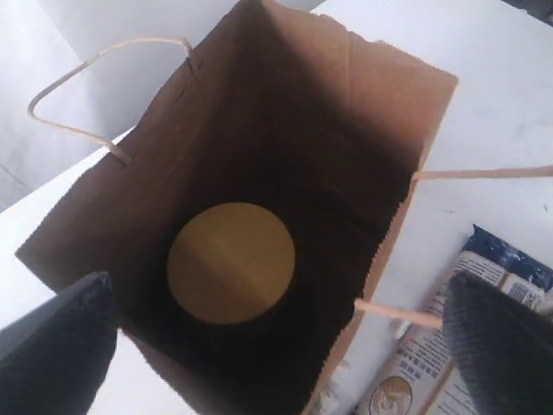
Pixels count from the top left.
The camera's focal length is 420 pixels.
Seen from the wrist camera, the brown paper bag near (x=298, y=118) sits off the gripper axis vertically, at 0.4 centimetres up.
Along where the gripper points, the separation between its tips and the brown paper bag is 24.2 centimetres.
Relative to my fingers, the brown paper bag is on my right.
